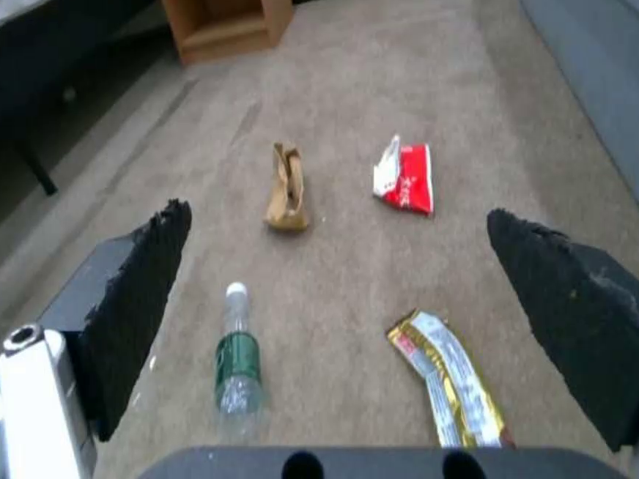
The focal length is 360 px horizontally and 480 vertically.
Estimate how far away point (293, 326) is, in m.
0.532
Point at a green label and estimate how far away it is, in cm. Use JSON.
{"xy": [237, 362], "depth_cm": 43.8}
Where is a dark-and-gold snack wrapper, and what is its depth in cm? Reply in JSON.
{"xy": [448, 378], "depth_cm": 39.4}
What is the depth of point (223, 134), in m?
0.976
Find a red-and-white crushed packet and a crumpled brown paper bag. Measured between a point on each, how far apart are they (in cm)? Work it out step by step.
Red-and-white crushed packet: pixel (404, 178), depth ≈ 65.1 cm
Crumpled brown paper bag: pixel (286, 187), depth ≈ 64.8 cm
Difference across the image ≈ 21.7 cm
Depth difference = 65.1 − 64.8 = 0.3 cm
Distance = √(difference across the image² + depth difference²) = √(21.7² + 0.3²) = 21.7 cm
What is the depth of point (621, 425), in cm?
7.4
